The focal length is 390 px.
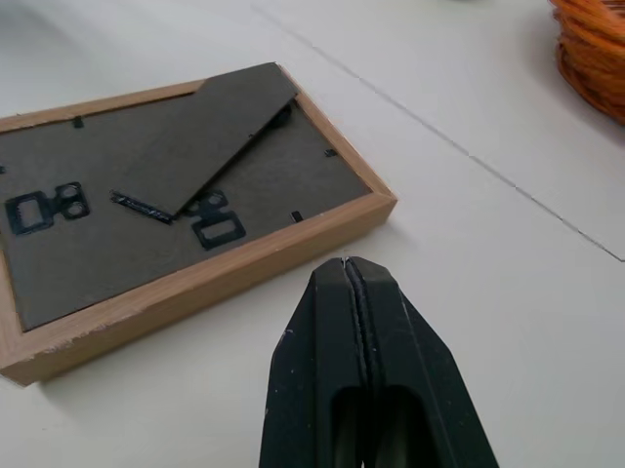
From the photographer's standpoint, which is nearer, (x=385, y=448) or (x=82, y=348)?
(x=385, y=448)

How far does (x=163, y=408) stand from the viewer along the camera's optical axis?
0.143 m

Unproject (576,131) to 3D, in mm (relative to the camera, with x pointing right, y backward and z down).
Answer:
(212, -300, -81)

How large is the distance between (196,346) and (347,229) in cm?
8.5

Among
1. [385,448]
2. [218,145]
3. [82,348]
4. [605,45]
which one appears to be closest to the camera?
[385,448]

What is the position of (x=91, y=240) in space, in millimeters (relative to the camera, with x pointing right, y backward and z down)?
(-83, -147, 3)

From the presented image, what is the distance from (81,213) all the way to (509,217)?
230 millimetres

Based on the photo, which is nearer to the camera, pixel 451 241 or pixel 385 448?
pixel 385 448

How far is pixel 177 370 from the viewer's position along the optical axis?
0.152 metres

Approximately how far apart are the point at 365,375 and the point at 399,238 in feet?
0.513

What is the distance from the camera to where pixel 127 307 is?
13.5 centimetres

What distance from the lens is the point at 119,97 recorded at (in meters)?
0.193

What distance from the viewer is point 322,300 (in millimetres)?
72

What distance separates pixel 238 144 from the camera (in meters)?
0.189

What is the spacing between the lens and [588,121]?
1.018 feet

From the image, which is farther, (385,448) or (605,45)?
(605,45)

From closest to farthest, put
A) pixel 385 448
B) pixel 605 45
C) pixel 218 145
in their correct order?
pixel 385 448, pixel 218 145, pixel 605 45

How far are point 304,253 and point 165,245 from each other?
0.060m

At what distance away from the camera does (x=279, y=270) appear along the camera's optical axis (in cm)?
17.5

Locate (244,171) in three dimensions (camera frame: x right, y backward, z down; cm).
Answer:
(-3.0, -18.2, -3.0)

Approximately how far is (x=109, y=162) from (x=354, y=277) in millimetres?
138

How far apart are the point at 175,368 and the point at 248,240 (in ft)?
0.192

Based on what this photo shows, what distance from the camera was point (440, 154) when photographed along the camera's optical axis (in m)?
0.256
